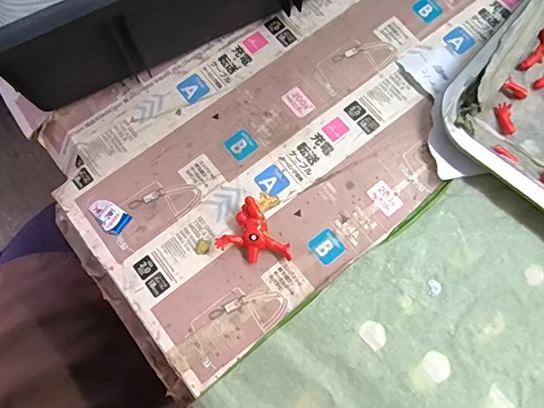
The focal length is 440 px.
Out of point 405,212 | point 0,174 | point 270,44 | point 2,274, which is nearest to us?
point 405,212

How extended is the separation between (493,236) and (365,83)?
0.144 metres

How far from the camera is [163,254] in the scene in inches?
11.60

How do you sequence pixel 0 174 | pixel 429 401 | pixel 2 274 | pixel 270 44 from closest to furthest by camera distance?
pixel 429 401, pixel 270 44, pixel 2 274, pixel 0 174

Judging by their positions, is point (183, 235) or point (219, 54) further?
point (219, 54)

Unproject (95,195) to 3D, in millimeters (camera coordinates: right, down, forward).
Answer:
(-126, -6, 305)

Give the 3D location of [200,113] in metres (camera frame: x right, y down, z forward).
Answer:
(-0.054, -0.069, 0.327)

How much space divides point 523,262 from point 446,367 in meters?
0.090

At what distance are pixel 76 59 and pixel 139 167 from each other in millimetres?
82

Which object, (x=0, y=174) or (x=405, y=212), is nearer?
(x=405, y=212)

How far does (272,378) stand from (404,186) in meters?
0.160

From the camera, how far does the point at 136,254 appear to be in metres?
0.294

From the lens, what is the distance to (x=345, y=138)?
0.325 m

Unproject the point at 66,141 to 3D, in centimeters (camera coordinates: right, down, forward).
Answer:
(-15.5, -4.7, 32.1)

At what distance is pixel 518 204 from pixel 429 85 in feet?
0.354

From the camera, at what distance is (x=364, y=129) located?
329mm

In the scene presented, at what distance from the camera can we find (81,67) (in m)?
0.287

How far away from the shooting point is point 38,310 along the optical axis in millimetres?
422

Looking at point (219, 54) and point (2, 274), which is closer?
point (219, 54)

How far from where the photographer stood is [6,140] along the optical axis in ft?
3.529

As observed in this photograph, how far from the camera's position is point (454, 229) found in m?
0.309

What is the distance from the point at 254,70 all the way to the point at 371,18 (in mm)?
105

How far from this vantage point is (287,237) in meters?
0.302
